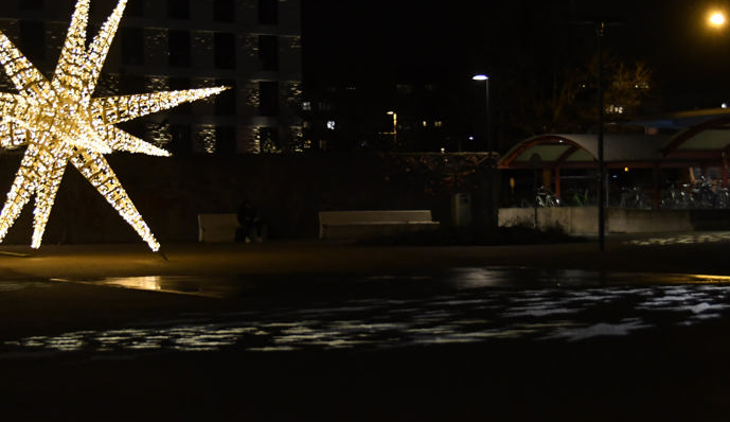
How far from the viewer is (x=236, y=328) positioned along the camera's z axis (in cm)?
1514

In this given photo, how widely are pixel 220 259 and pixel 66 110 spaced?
5023 millimetres

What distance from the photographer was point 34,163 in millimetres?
26138

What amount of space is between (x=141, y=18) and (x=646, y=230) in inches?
1350

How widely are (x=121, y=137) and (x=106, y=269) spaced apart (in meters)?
2.79

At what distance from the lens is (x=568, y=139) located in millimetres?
44694

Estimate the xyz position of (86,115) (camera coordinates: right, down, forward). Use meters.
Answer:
(-5.60, -1.93, 26.01)

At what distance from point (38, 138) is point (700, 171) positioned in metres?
39.1

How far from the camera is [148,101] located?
87.1 feet

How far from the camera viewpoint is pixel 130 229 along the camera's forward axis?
3661cm

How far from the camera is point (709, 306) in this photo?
1717 cm

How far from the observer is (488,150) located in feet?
133

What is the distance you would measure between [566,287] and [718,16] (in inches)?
1006

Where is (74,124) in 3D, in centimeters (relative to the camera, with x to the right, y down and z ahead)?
(-581, -173, 2589)

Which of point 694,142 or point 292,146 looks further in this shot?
point 292,146

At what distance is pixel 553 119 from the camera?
6541cm

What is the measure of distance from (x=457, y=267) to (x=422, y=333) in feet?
37.9

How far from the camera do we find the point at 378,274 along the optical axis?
2409cm

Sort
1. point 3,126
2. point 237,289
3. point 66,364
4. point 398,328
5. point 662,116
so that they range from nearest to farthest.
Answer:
point 66,364 < point 398,328 < point 237,289 < point 3,126 < point 662,116

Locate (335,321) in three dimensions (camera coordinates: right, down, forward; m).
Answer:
(-0.36, 1.34, 15.81)

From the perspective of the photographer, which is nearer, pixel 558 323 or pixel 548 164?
pixel 558 323

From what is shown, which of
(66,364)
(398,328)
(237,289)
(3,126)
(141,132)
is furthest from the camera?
(141,132)

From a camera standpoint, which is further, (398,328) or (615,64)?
(615,64)
